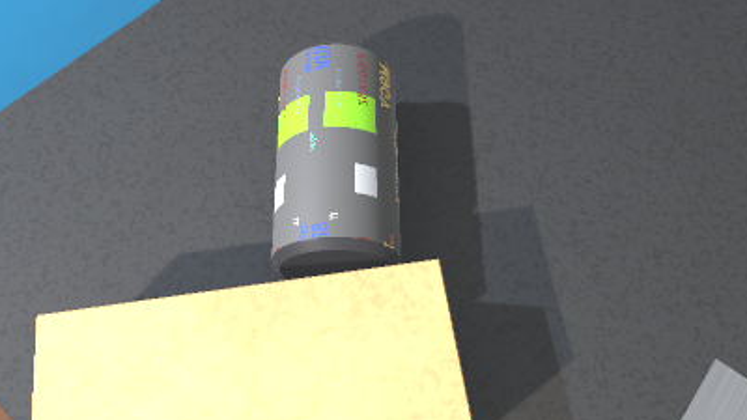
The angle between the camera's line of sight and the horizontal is 65 deg.
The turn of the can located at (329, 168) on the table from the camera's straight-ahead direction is 2 deg.
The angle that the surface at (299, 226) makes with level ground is 31 deg.
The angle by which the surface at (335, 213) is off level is 1 deg.
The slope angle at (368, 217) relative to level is 31 deg.
